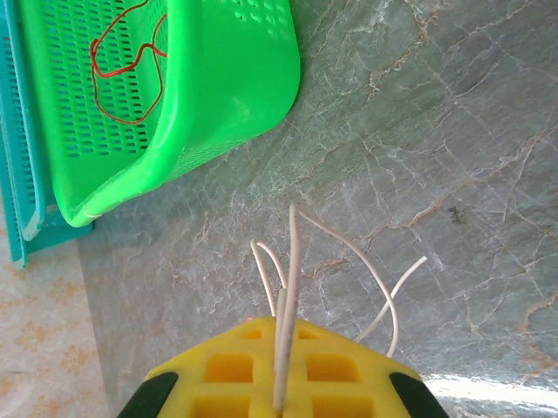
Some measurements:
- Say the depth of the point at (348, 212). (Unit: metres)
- 0.188 metres
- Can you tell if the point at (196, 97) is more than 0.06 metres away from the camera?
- yes
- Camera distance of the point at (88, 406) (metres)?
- 0.675 metres
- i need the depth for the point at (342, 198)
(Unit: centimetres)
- 19.0 centimetres
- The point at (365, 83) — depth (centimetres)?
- 17.0 centimetres
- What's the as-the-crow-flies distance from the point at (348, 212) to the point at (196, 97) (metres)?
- 0.103 metres
